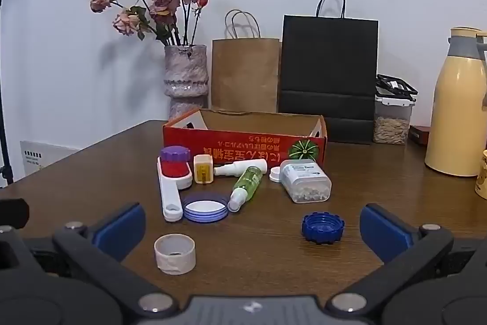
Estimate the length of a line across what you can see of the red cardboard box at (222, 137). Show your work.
Actual size: about 31.9 cm
Edge pixels: (163, 134), (325, 143)
Apparent size = sqrt((325 - 163)^2 + (143 - 134)^2) = 162 px
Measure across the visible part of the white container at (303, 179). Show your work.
Actual size: about 8.0 cm
Edge pixels: (280, 181), (330, 181)
Apparent size = 330 - 280 = 50 px
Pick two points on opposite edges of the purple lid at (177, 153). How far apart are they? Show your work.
Actual size: about 5.6 cm
Edge pixels: (159, 153), (190, 153)
Apparent size = 190 - 159 = 31 px
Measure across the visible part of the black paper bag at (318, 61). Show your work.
Actual size: about 24.7 cm
Edge pixels: (281, 60), (376, 65)
Apparent size = sqrt((376 - 281)^2 + (65 - 60)^2) = 95 px
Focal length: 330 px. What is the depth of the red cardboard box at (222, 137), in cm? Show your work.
Distance = focal length * actual size / apparent size = 330 * 31.9 / 162 = 65.0 cm
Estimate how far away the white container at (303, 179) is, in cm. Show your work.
Distance = focal length * actual size / apparent size = 330 * 8.0 / 50 = 52.8 cm
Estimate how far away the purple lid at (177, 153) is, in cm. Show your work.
Distance = focal length * actual size / apparent size = 330 * 5.6 / 31 = 59.6 cm
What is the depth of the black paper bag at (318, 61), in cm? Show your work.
Distance = focal length * actual size / apparent size = 330 * 24.7 / 95 = 85.8 cm
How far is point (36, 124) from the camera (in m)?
1.201
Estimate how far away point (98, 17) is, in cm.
103.5
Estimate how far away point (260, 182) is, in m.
0.561
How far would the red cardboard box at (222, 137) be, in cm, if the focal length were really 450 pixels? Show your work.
Distance = focal length * actual size / apparent size = 450 * 31.9 / 162 = 88.6 cm
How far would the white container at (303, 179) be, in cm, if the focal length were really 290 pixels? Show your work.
Distance = focal length * actual size / apparent size = 290 * 8.0 / 50 = 46.4 cm
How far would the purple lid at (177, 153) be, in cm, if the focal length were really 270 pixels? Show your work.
Distance = focal length * actual size / apparent size = 270 * 5.6 / 31 = 48.8 cm
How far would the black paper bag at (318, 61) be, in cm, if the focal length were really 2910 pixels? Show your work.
Distance = focal length * actual size / apparent size = 2910 * 24.7 / 95 = 756.6 cm
